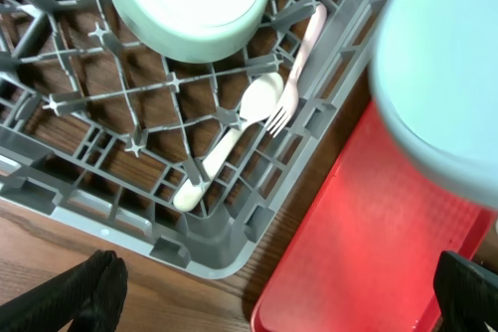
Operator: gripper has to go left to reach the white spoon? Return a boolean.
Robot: True
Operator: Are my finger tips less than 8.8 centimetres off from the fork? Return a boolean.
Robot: False
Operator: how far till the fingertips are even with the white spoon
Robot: 22.0 centimetres.
